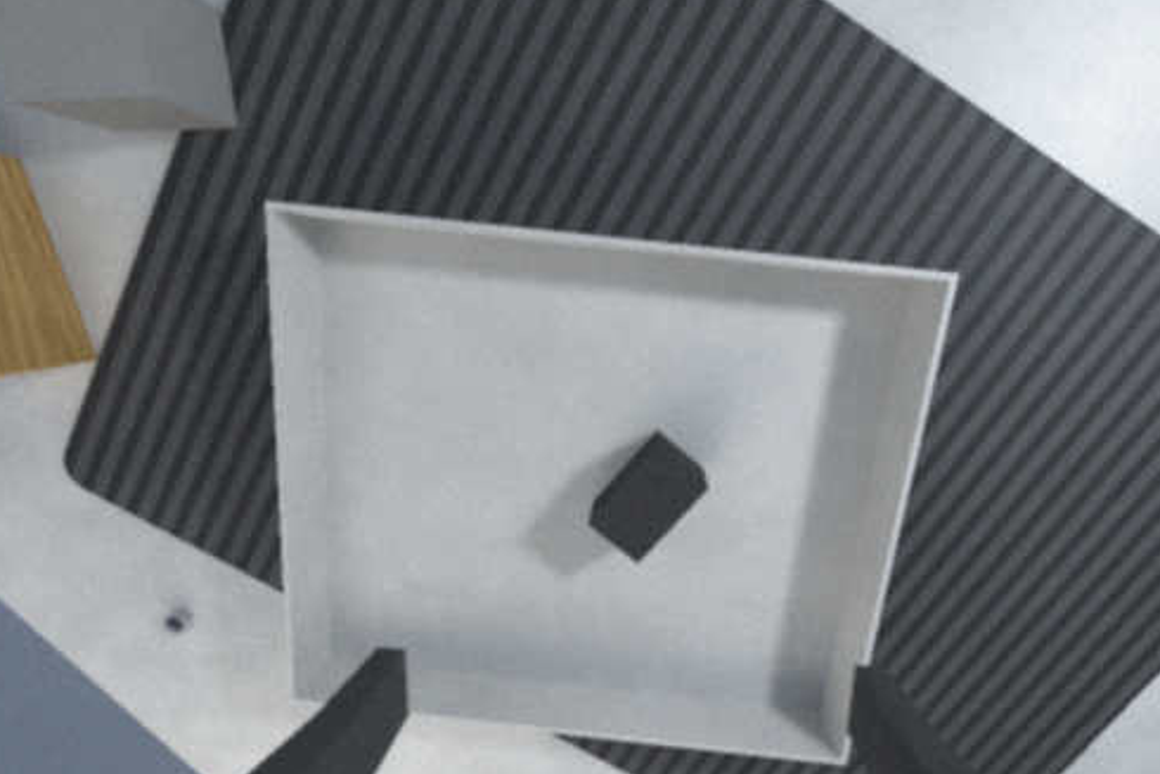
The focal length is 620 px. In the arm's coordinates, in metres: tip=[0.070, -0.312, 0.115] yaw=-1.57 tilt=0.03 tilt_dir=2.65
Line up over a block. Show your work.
Block: at (647, 498)
Spot straight below the gripper: (640, 476)
Error right in the image ≈ 0.004 m
Error up in the image ≈ -0.010 m
Image right, in the arm's axes = (cos(yaw), sin(yaw)) = (cos(-1.57), sin(-1.57)) = (0.001, -1.000)
Image up, in the arm's axes = (-sin(yaw), cos(yaw)) = (1.000, 0.001)
Move = error right * image right + error up * image up = 0.004 * (0.001, -1.000) + (-0.010) * (1.000, 0.001) = (-0.010, -0.004) m
Goal = tip + move = (0.070, -0.312) + (-0.010, -0.004) = (0.060, -0.316) m
Length of the move = sqrt((-0.010)^2 + (-0.004)^2) = 0.011 m
Already lined up (within 0.02 m)? 0.011 < 0.02, so yes
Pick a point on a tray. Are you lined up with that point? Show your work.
Tray: at (522, 424)
Spot straight below the gripper: (640, 476)
Error right in the image ≈ -0.062 m
Error up in the image ≈ 0.015 m
Image right, in the arm's axes = (cos(yaw), sin(yaw)) = (cos(-1.57), sin(-1.57)) = (0.001, -1.000)
Image up, in the arm's axes = (-sin(yaw), cos(yaw)) = (1.000, 0.001)
Move = error right * image right + error up * image up = -0.062 * (0.001, -1.000) + 0.015 * (1.000, 0.001) = (0.015, 0.062) m
Goal = tip + move = (0.070, -0.312) + (0.015, 0.062) = (0.085, -0.250) m
Length of the move = sqrt(0.015^2 + 0.062^2) = 0.064 m
Lined up (within 0.02 m)? 0.064 >= 0.02, so no
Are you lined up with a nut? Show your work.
Nut: at (181, 616)
Spot straight below the gripper: (640, 476)
Error right in the image ≈ -0.259 m
Error up in the image ≈ -0.103 m
Image right, in the arm's axes = (cos(yaw), sin(yaw)) = (cos(-1.57), sin(-1.57)) = (0.001, -1.000)
Image up, in the arm's axes = (-sin(yaw), cos(yaw)) = (1.000, 0.001)
Move = error right * image right + error up * image up = -0.259 * (0.001, -1.000) + (-0.103) * (1.000, 0.001) = (-0.103, 0.259) m
Goal = tip + move = (0.070, -0.312) + (-0.103, 0.259) = (-0.033, -0.053) m
Length of the move = sqrt((-0.103)^2 + 0.259^2) = 0.279 m
Lined up (within 0.02 m)? 0.279 >= 0.02, so no
